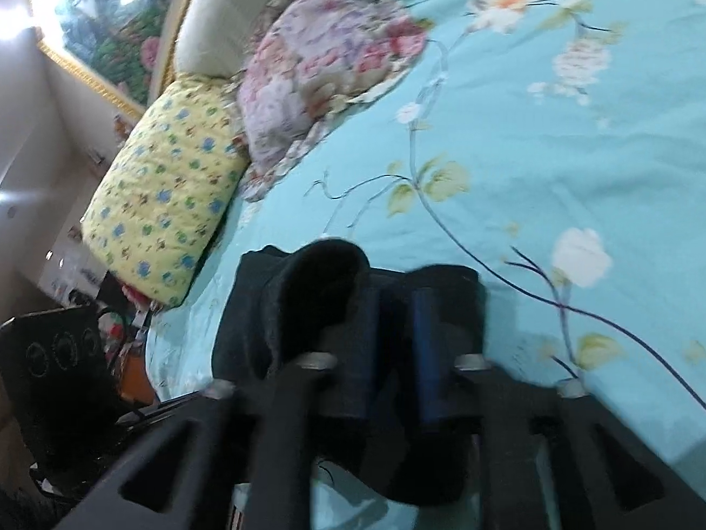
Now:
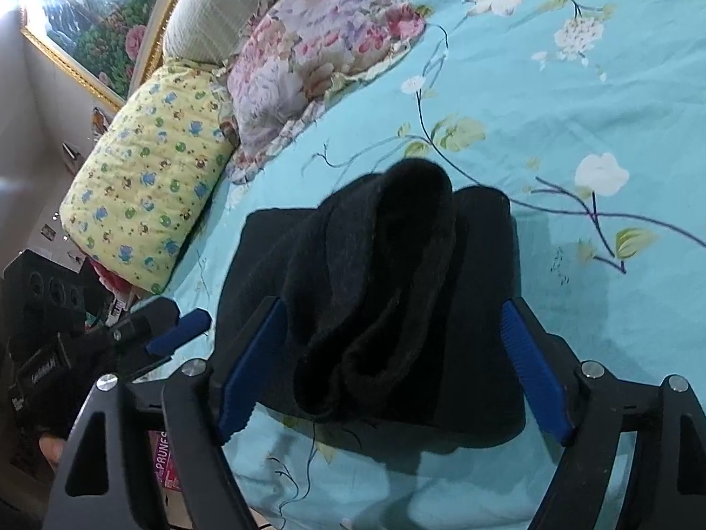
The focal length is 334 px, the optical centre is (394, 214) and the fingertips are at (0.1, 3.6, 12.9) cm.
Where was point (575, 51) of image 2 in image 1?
[575, 84]
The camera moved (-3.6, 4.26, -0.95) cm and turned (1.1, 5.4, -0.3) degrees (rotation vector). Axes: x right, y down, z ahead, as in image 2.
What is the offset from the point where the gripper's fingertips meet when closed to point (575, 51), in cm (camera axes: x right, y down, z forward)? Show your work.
Match in image 1: (575, 84)
Lens distortion: too large to triangulate
Depth by eye ≈ 19.8 cm
Right of the camera ≈ 13.3 cm
Down from the camera ≈ -12.0 cm
Offset = (right, down, depth) - fingertips = (13.3, -12.0, 19.8) - (0.1, 3.6, 12.9) = (13.2, -15.6, 6.9) cm
Would the fingertips close on that exact spot? no
